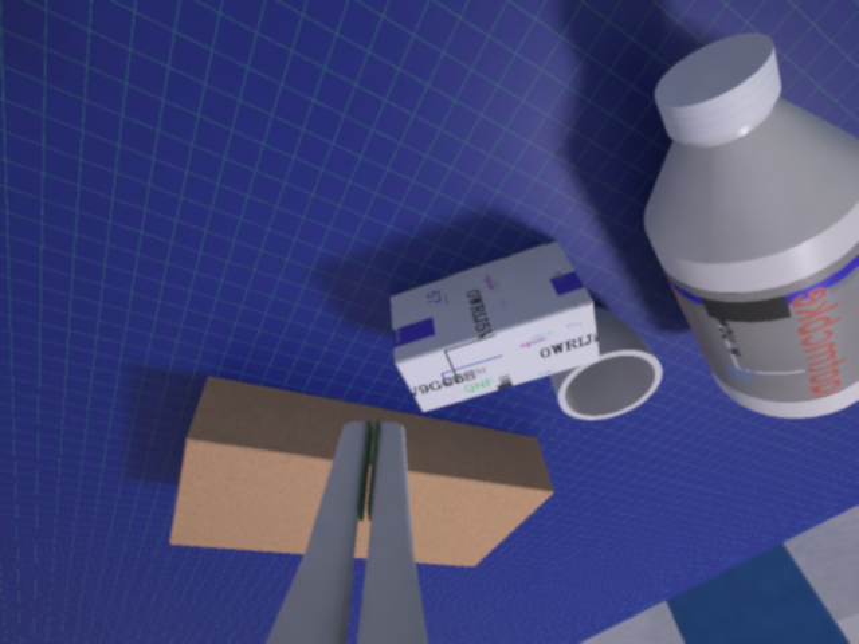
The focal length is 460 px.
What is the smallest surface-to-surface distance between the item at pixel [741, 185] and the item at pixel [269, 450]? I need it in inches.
4.3

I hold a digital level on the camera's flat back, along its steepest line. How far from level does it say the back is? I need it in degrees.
41

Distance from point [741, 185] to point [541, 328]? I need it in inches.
3.0

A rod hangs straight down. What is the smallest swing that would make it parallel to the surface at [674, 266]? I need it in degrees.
15

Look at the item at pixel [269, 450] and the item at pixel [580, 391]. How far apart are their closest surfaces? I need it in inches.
2.5

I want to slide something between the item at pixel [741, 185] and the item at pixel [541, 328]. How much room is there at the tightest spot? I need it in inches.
1.1

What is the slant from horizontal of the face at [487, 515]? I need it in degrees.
0

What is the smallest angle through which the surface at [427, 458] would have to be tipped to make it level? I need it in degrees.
90

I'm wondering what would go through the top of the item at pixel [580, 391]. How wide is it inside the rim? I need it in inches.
1.7

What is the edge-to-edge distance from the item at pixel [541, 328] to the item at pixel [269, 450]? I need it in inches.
2.1

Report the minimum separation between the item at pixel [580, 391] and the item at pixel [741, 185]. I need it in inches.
0.8

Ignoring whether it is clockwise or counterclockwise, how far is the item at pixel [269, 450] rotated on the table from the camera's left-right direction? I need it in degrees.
23

